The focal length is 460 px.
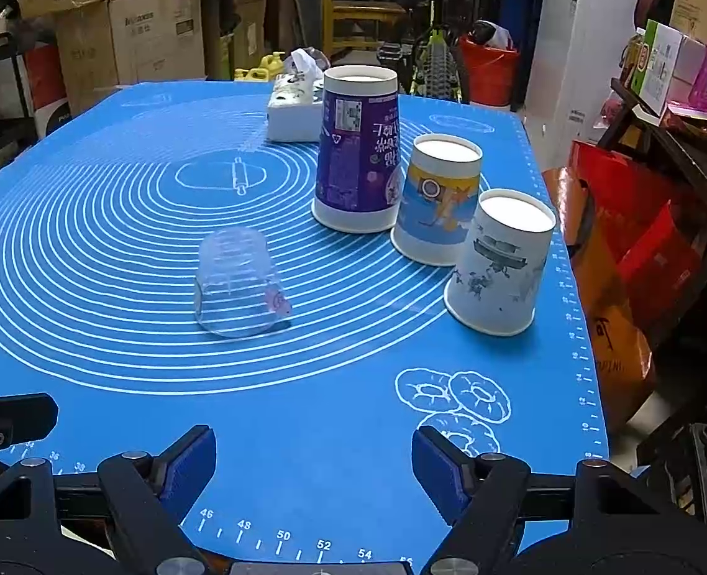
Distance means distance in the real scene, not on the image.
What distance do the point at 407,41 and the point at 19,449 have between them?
188.4 cm

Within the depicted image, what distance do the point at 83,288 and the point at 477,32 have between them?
7.268 feet

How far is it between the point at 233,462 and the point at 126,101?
2.209 ft

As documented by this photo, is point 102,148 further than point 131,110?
No

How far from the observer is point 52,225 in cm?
37.8

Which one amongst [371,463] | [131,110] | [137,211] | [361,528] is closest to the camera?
[361,528]

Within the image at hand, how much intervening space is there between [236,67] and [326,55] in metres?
0.552

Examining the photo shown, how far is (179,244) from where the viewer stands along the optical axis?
36.0cm

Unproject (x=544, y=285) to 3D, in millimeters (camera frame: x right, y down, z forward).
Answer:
(151, -4, 347)

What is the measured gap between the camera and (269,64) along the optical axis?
1758 millimetres

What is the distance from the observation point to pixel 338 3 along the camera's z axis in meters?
1.989

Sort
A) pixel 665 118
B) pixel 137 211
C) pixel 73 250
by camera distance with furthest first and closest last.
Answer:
1. pixel 665 118
2. pixel 137 211
3. pixel 73 250

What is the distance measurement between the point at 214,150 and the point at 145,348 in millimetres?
302

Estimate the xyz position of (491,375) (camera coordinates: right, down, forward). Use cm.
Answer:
(8.5, 5.3, 27.4)

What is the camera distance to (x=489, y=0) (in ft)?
6.820

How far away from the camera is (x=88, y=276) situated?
324 mm

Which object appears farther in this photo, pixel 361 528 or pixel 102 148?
pixel 102 148

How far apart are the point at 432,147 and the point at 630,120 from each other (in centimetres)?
106.7

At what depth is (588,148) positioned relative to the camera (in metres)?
1.031

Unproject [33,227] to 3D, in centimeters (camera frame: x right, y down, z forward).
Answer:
(-31.4, -6.7, 37.8)

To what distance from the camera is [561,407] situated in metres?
0.257

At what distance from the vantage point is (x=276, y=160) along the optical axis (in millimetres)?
483

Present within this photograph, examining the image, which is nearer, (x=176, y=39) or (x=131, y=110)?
(x=131, y=110)
